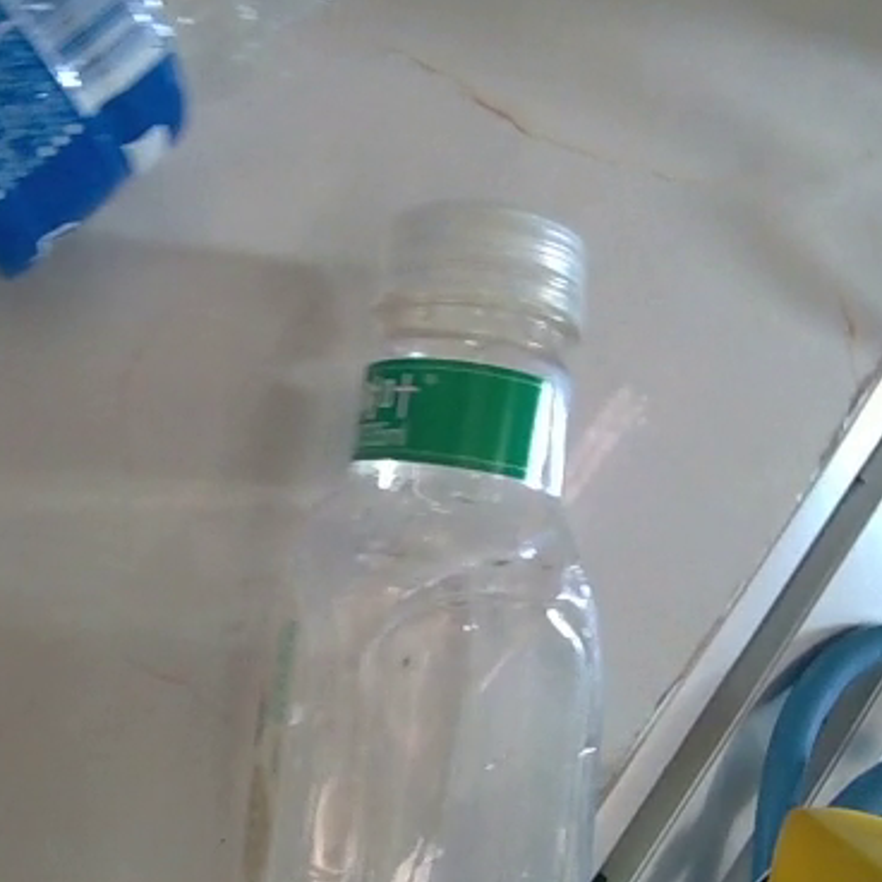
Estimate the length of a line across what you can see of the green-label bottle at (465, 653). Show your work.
Physical span ~ 5.3 cm
Edge pixels: (278, 637), (598, 665)
Span in the image = sqrt((598 - 278)**2 + (665 - 637)**2) = 321 px
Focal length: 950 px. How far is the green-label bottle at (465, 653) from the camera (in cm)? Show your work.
Distance = focal length * physical span / span in the image = 950 * 5.3 / 321 = 15.7 cm
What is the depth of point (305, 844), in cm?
14.9
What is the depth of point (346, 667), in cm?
15.1
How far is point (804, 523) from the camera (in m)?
0.23
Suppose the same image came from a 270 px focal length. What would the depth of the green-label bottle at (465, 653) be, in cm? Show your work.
Distance = focal length * physical span / span in the image = 270 * 5.3 / 321 = 4.5 cm
